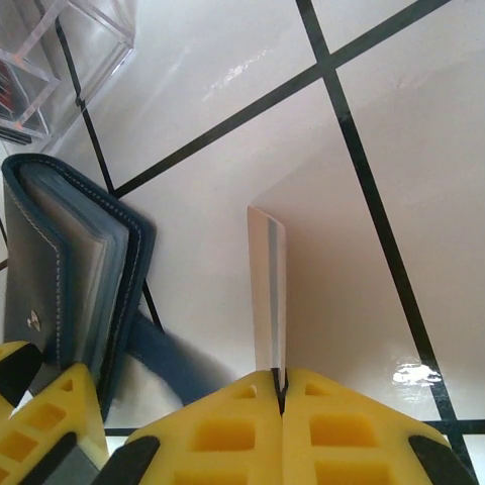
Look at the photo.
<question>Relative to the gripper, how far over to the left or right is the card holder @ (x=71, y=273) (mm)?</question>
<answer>left by 74 millimetres</answer>
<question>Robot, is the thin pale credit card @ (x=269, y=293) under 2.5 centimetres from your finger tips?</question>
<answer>no</answer>
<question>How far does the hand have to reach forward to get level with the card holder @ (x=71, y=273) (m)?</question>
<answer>0.05 metres</answer>
